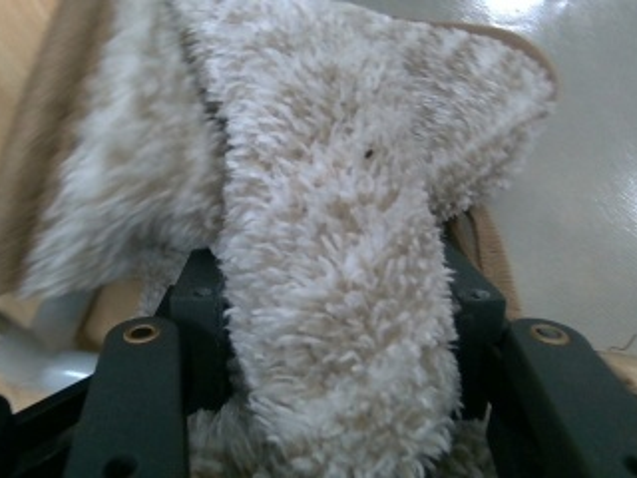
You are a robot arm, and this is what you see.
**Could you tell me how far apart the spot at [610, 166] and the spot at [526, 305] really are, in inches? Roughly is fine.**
Looks like 3 inches.

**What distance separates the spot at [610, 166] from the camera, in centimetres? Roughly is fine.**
15 centimetres from the camera.

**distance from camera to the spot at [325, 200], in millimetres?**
74 millimetres.

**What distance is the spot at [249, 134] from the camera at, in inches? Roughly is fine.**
3 inches.

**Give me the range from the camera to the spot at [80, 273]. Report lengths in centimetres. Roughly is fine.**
About 8 centimetres.

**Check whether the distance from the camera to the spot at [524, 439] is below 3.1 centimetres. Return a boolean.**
false

